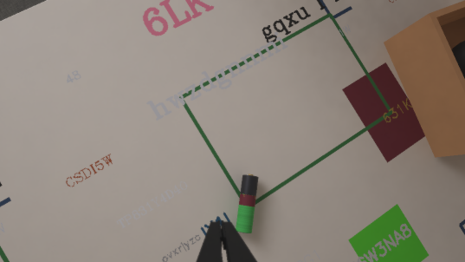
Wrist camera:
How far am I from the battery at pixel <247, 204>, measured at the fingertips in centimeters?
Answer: 11 cm
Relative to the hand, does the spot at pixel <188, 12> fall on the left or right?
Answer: left
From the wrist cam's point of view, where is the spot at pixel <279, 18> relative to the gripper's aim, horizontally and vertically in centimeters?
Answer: right: 7 cm, then up: 13 cm
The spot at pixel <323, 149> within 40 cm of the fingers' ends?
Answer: yep
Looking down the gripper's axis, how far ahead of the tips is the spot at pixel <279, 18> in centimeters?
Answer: 18 cm
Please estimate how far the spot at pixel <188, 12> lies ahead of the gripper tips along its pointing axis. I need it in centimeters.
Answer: 17 cm
